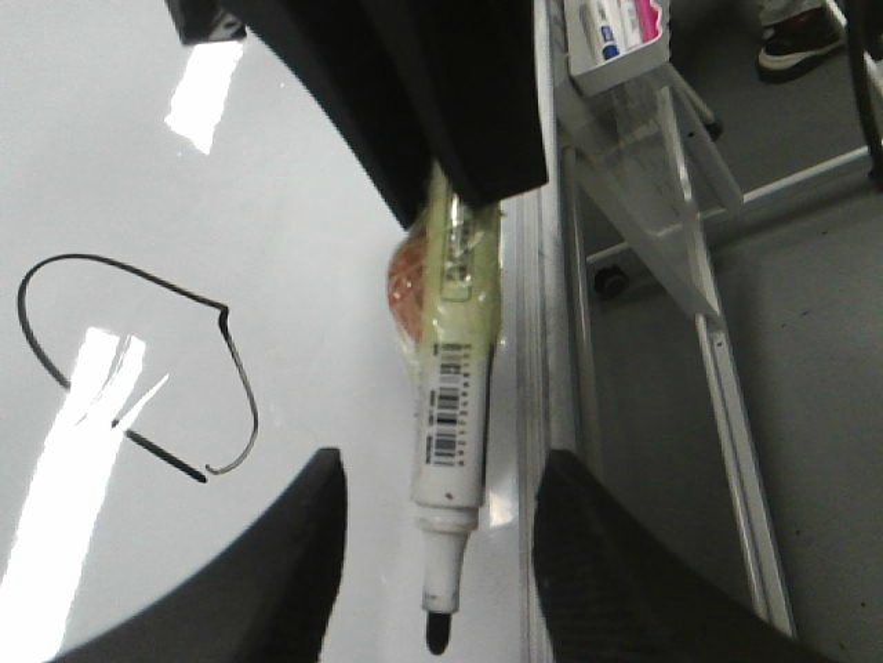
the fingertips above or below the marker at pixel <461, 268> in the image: below
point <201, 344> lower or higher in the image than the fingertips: higher
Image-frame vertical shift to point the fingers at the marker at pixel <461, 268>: up
